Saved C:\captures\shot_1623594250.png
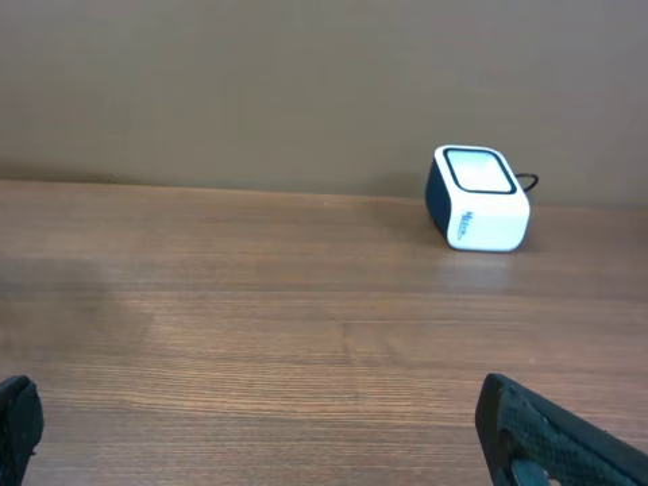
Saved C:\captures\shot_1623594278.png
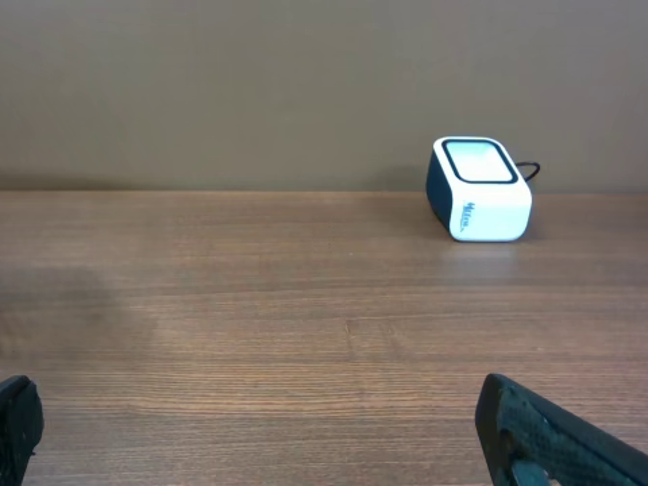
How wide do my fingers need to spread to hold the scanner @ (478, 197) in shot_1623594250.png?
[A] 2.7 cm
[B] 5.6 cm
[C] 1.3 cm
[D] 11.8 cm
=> D
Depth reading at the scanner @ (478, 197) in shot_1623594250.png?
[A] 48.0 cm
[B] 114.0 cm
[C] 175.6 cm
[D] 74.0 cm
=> A
